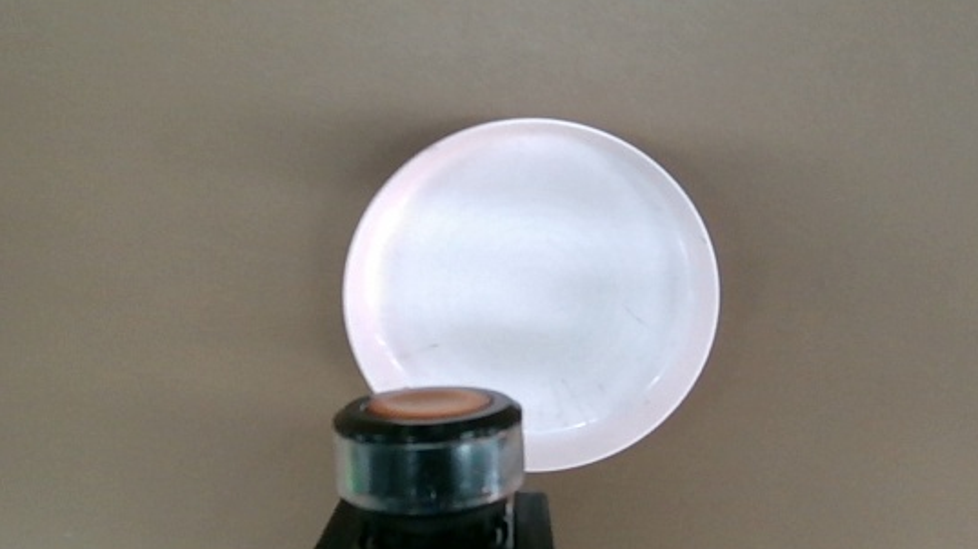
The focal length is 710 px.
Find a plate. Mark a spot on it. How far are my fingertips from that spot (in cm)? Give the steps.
Where the fingertips would meet: at (449, 533), depth ≈ 16.4 cm
Plate: at (533, 264), depth ≈ 35.7 cm
Forward = object depth - fingertip depth = 35.7 - 16.4 = 19.3 cm
Right of the fingertips ≈ 3.0 cm
Down from the fingertips ≈ -6.6 cm
Total distance = sqrt(forward^2 + right^2 + down^2) = sqrt(19.3^2 + 3.0^2 + (-6.6)^2) = 20.6 cm
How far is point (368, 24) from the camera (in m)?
0.330
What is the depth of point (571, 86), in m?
0.334
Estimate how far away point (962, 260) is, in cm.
35.1
